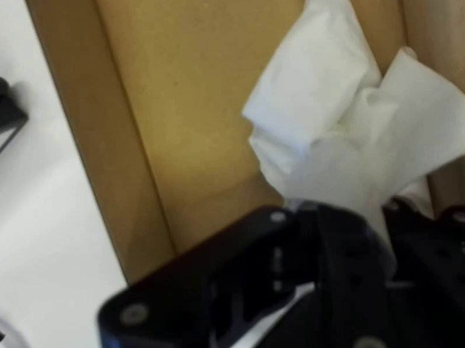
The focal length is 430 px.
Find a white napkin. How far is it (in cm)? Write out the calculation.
Position in the image: (356, 133)
Edge pixels: (271, 183), (403, 48)
Apparent span = sqrt((403 - 271)^2 + (183 - 48)^2) = 189 px
Physical span ≈ 6.8 cm
Depth = focal length * physical span / apparent span = 430 * 6.8 / 189 = 15.5 cm
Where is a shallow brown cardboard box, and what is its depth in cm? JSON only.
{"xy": [164, 6], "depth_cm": 16.8}
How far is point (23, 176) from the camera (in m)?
0.19
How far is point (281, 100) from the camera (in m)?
0.16
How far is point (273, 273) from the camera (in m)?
0.12
